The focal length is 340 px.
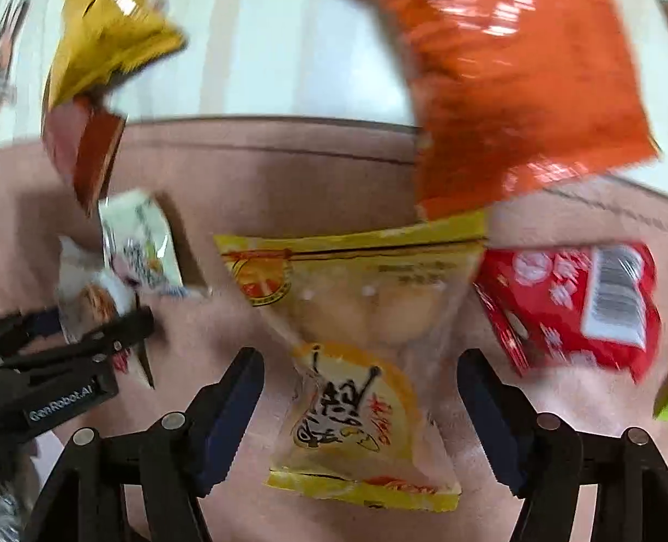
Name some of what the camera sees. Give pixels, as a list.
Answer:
- yellow snack bag (362, 359)
- orange bag (504, 48)
- red packet (575, 304)

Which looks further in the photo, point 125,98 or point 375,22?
point 125,98

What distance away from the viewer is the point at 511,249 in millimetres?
107

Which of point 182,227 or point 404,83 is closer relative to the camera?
point 404,83

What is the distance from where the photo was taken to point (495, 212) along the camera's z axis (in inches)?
4.24

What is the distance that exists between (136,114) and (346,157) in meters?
0.121

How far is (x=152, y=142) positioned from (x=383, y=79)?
0.118 metres

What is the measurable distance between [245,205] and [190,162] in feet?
0.123

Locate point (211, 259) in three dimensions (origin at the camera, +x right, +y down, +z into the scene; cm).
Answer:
(-5.8, -0.5, 15.3)

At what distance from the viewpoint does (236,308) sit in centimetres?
15.6

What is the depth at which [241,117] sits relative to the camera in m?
0.127

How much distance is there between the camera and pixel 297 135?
0.122 meters

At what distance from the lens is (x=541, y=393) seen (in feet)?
0.390

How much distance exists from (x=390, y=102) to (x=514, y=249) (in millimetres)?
69

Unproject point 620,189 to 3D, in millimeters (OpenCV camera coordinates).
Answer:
(107, -31, 89)

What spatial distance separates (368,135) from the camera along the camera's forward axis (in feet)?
0.373

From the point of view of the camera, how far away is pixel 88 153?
0.159m
